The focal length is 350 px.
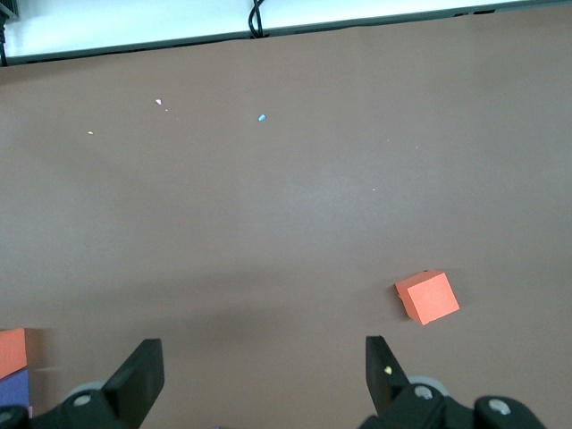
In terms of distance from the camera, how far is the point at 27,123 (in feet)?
1.90

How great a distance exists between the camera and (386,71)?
1.918 feet

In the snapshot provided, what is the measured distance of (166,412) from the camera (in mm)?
559

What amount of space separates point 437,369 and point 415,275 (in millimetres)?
158

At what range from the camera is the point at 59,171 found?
575mm

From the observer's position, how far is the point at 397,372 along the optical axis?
0.385 ft

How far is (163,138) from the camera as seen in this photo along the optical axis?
578 millimetres

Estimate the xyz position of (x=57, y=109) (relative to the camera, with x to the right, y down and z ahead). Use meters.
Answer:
(-0.389, -0.180, 0.579)

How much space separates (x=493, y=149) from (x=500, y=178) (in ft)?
0.16

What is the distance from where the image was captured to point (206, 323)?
0.56 meters

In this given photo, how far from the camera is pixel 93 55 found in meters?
0.59

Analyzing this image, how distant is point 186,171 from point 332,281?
0.995 feet

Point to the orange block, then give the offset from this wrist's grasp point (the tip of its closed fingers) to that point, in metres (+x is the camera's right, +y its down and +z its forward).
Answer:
(427, 297), offset (0.217, 0.060, 0.345)

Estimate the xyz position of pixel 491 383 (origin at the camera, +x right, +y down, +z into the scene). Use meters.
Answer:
(0.334, 0.276, 0.563)

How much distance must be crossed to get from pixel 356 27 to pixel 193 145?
0.34 meters
